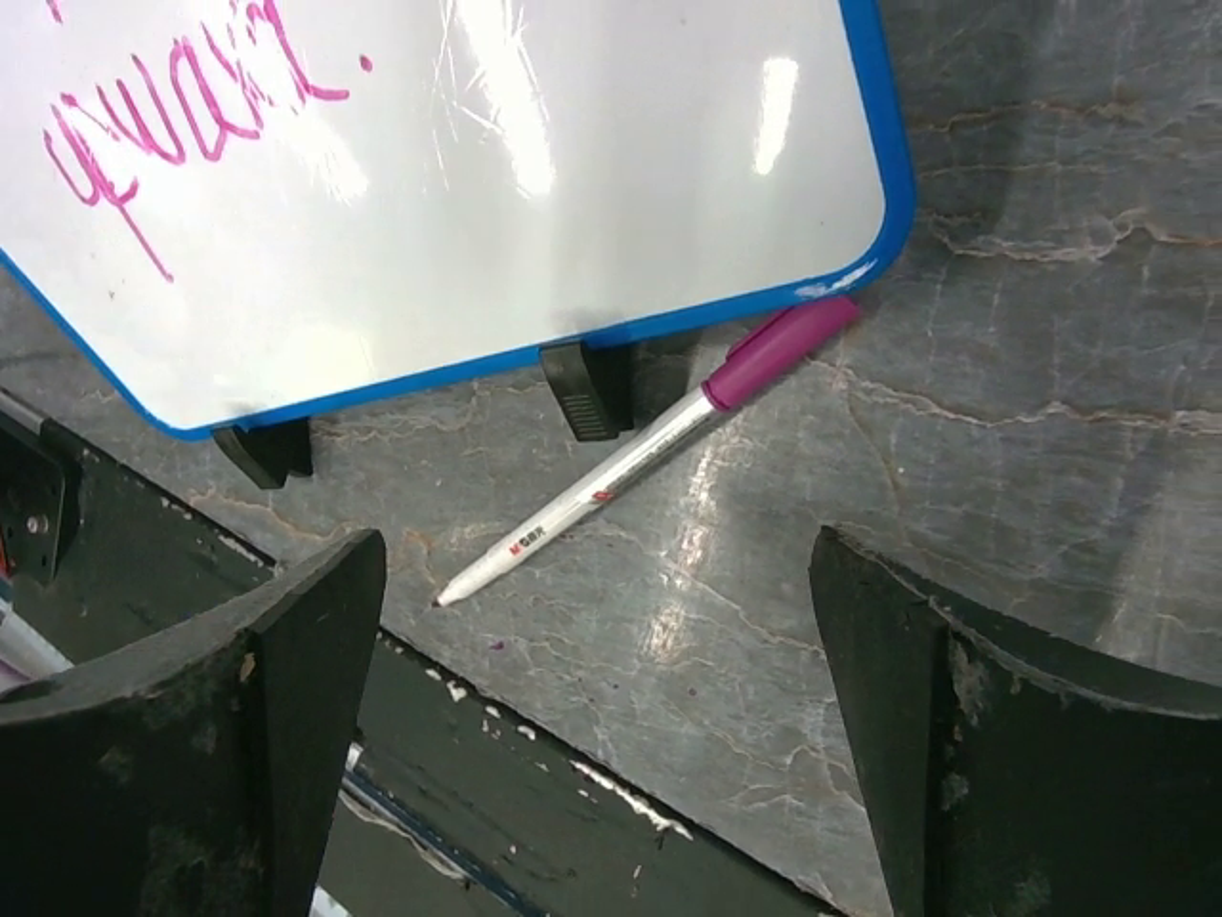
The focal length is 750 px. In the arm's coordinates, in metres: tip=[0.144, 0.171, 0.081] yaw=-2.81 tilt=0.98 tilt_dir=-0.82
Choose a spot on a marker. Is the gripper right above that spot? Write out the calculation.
Marker: pixel (753, 363)
Where the gripper would land: (730, 517)
Error right in the image ≈ 0.011 m
Error up in the image ≈ 0.042 m
Image right, in the arm's axes = (cos(yaw), sin(yaw)) = (cos(-2.81), sin(-2.81)) = (-0.946, -0.326)
Image up, in the arm's axes = (-sin(yaw), cos(yaw)) = (0.326, -0.946)
Move = error right × image right + error up × image up = 0.011 × (-0.946, -0.326) + 0.042 × (0.326, -0.946) = (0.003, -0.043) m
New position = tip + move = (0.144, 0.171) + (0.003, -0.043) = (0.147, 0.128) m
Length of the move = √(0.003² + (-0.043)²) = 0.043 m
Lined up (within 0.02 m)? 0.043 ≥ 0.02, so no
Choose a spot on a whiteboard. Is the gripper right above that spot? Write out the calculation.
Whiteboard: pixel (287, 209)
Where the gripper would land: (730, 517)
Error right in the image ≈ -0.105 m
Error up in the image ≈ 0.087 m
Image right, in the arm's axes = (cos(yaw), sin(yaw)) = (cos(-2.81), sin(-2.81)) = (-0.946, -0.326)
Image up, in the arm's axes = (-sin(yaw), cos(yaw)) = (0.326, -0.946)
Move = error right × image right + error up × image up = -0.105 × (-0.946, -0.326) + 0.087 × (0.326, -0.946) = (0.128, -0.048) m
New position = tip + move = (0.144, 0.171) + (0.128, -0.048) = (0.272, 0.123) m
Length of the move = √(0.128² + (-0.048)²) = 0.137 m
Lined up (within 0.02 m)? 0.137 ≥ 0.02, so no
